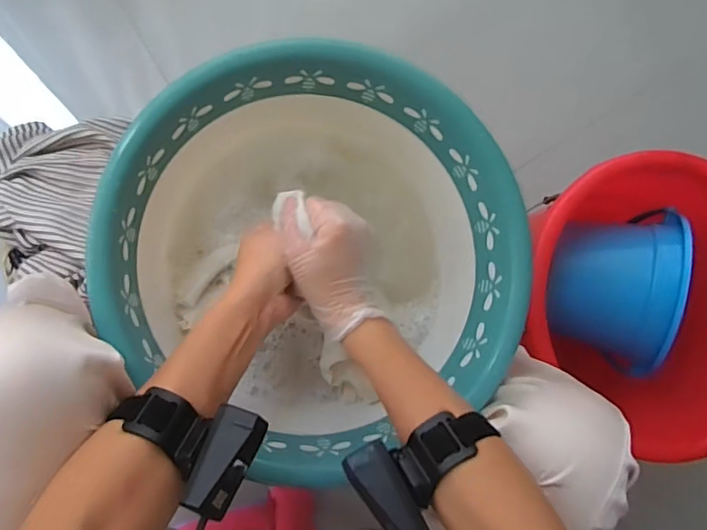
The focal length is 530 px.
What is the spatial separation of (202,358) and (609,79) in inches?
90.14

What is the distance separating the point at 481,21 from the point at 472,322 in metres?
1.894

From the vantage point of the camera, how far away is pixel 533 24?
2071 mm

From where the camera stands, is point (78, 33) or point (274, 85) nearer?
point (274, 85)

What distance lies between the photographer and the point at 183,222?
0.513 meters

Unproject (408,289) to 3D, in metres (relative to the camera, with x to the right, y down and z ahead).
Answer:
(0.057, 0.025, 0.561)

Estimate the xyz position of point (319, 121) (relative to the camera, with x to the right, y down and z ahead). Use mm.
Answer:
(-34, -144, 531)

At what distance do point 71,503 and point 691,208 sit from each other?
768 millimetres

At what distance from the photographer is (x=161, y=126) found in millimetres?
429

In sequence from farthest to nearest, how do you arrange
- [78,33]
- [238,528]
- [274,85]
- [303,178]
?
1. [78,33]
2. [238,528]
3. [303,178]
4. [274,85]

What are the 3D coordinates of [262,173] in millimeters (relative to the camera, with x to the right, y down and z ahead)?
(-91, -92, 526)

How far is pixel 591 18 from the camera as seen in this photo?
206.7 centimetres

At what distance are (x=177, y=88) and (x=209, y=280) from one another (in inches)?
7.25

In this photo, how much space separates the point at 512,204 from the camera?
48.3 cm

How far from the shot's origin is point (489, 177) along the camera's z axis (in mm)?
489

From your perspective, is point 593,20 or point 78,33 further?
point 593,20

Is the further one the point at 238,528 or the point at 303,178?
the point at 238,528

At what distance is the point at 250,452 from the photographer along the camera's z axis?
354 millimetres

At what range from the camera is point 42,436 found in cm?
32.4

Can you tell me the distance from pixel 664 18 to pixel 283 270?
214.6cm

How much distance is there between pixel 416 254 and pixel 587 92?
2.035m

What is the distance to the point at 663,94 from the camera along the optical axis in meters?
2.140

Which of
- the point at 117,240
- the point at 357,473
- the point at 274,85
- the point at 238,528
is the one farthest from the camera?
the point at 238,528
